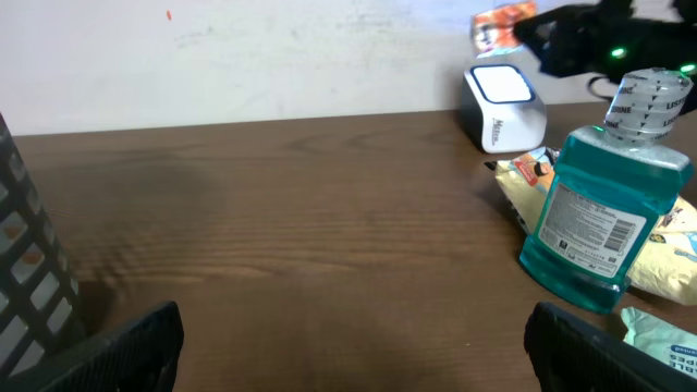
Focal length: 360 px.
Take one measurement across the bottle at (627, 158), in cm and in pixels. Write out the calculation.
Physical span ≈ 17.1 cm
Edges: (552, 290), (677, 72)
Span in pixels = √((677 - 552)² + (290 - 72)²) = 251 px
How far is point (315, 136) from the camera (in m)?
0.539
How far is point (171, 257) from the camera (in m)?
0.336
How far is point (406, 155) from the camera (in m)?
0.484
